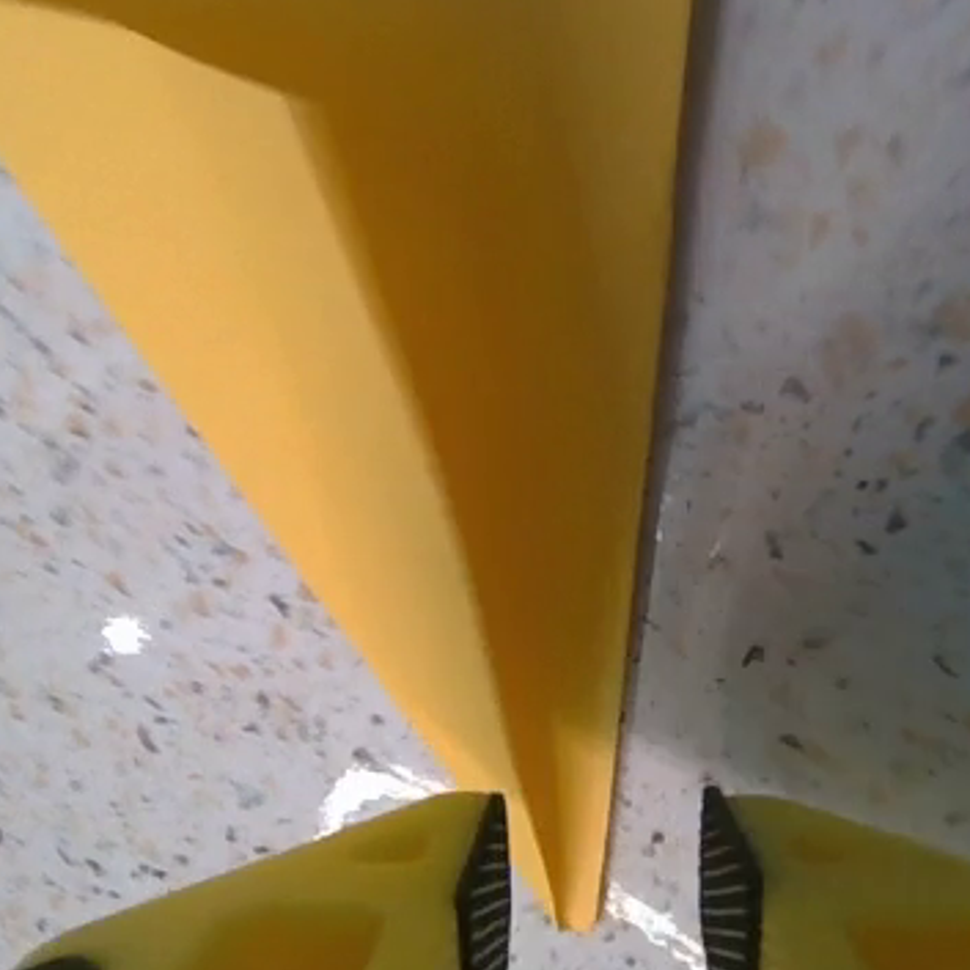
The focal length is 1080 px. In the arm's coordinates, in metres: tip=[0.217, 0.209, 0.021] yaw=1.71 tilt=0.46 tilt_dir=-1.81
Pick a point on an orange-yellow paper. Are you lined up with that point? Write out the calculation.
Orange-yellow paper: at (322, 53)
Going straight down, the gripper lands at: (670, 759)
Offset right in the image ≈ -0.032 m
Offset up in the image ≈ 0.066 m
Image right, in the arm's axes = (cos(yaw), sin(yaw)) = (cos(1.71), sin(1.71)) = (-0.139, 0.990)
Image up, in the arm's axes = (-sin(yaw), cos(yaw)) = (-0.990, -0.139)
Move = offset right × image right + offset up × image up = -0.032 × (-0.139, 0.990) + 0.066 × (-0.990, -0.139) = (-0.061, -0.041) m
New position = tip + move = (0.217, 0.209) + (-0.061, -0.041) = (0.156, 0.168) m
Length of the move = √((-0.061)² + (-0.041)²) = 0.073 m
Lined up (within 0.02 m)? 0.073 ≥ 0.02, so no
